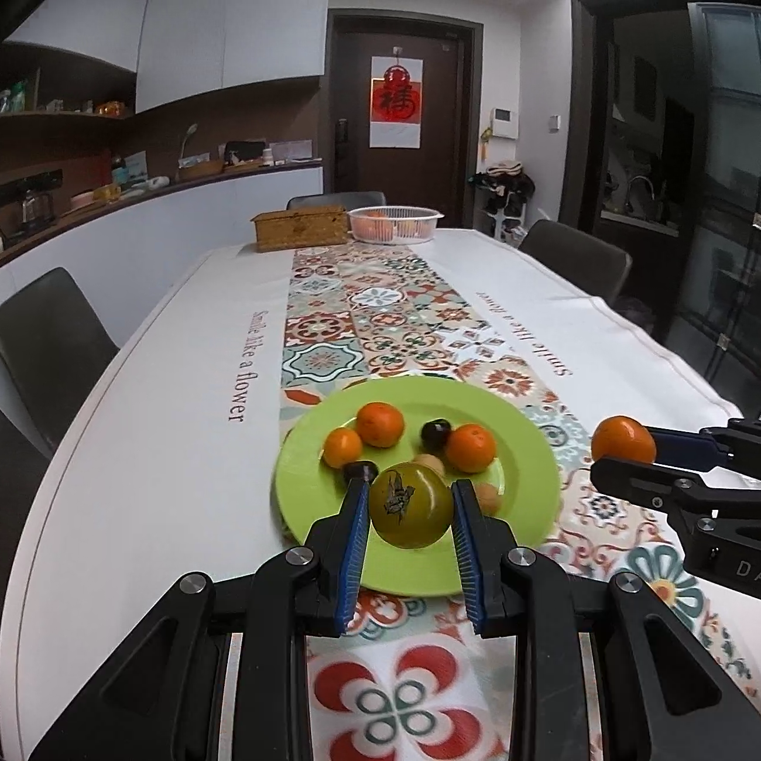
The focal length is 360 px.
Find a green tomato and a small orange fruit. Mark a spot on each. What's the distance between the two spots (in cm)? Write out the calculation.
Green tomato: at (408, 500), depth ≈ 10.7 cm
Small orange fruit: at (379, 424), depth ≈ 28.3 cm
Offset across the image ≈ 2.6 cm
Depth offset = 28.3 - 10.7 = 17.6 cm
Straight-line distance = √(offset across the image² + depth offset²) = √(2.6² + 17.6²) = 17.8 cm
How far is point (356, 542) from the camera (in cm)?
9.1
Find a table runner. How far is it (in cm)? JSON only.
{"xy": [408, 685], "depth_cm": 15.4}
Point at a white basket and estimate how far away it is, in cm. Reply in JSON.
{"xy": [396, 225], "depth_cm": 86.2}
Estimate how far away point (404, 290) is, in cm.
61.0
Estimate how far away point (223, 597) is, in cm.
6.5
